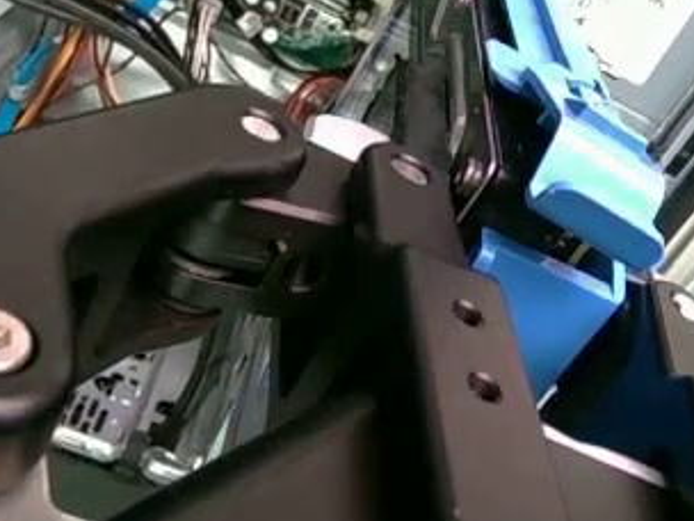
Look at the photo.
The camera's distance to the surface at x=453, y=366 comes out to 8.1 cm.
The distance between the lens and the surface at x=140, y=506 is 6.8 cm.
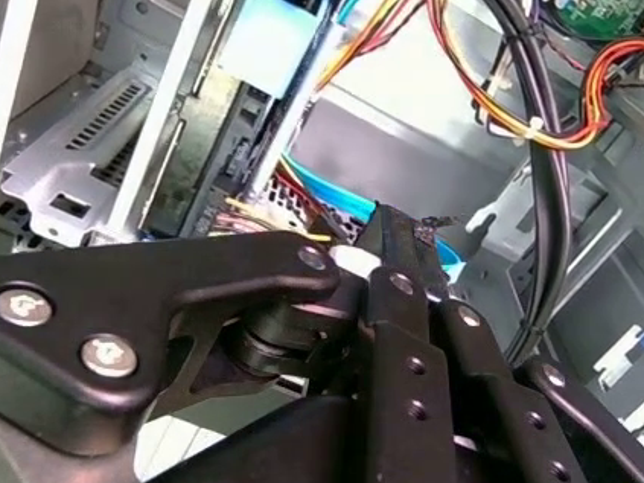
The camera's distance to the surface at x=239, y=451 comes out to 7.1 cm.
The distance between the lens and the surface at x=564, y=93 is 33.1 cm.
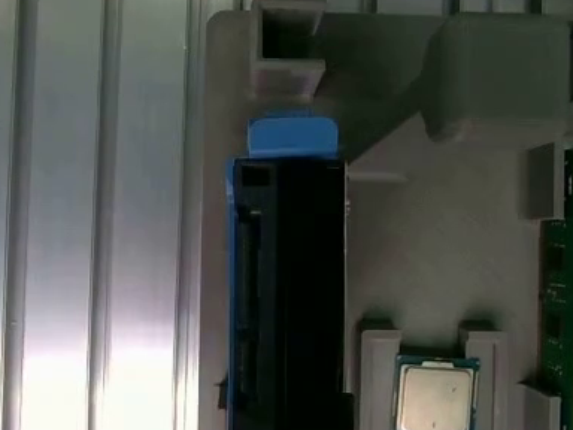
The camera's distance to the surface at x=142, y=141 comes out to 27.3 cm.
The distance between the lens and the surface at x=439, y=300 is 27.5 cm.
